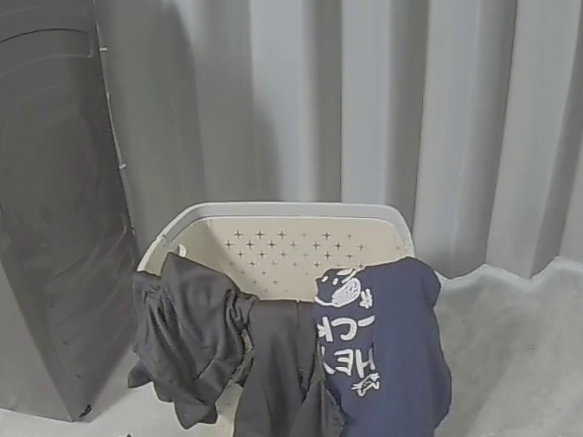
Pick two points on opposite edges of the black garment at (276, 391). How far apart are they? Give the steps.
True size ≈ 11.8 cm
Opposite edges: (243, 390), (332, 395)
Size in pixels = sqrt((332 - 243)^2 + (395 - 390)^2) = 89 px
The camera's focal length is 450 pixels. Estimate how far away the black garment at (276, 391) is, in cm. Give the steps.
Depth = focal length * true size / size in pixels = 450 * 11.8 / 89 = 59.7 cm
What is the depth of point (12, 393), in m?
0.704
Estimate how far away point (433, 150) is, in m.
1.054
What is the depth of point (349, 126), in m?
1.039
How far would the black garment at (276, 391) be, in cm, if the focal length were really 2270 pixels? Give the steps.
Depth = focal length * true size / size in pixels = 2270 * 11.8 / 89 = 301.0 cm
